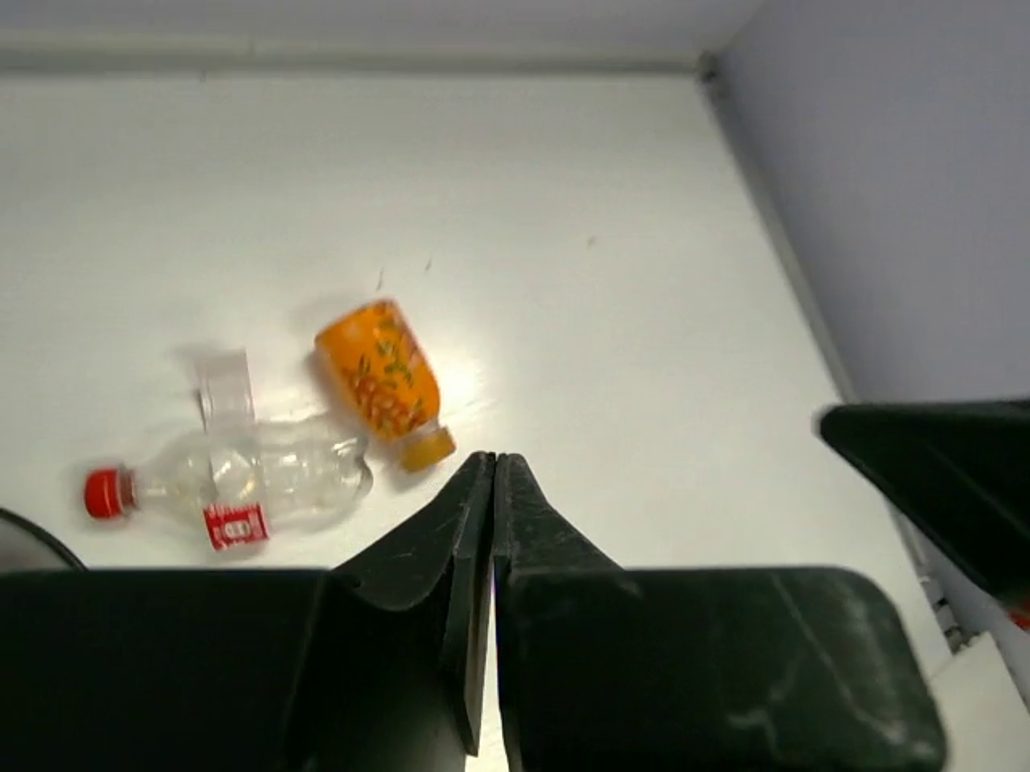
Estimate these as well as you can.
(1) Sweeping upward from the bottom border of the picture, would the orange-filled bottle at <370, 354> be reached after the red cap at <102, 497>? Answer in JSON.
Solution: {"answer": "yes"}
(2) To push the red cap at <102, 497> off the nearer of the photo's left and right edges, which side of it do I poke, left or right? Answer in JSON.
Solution: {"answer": "right"}
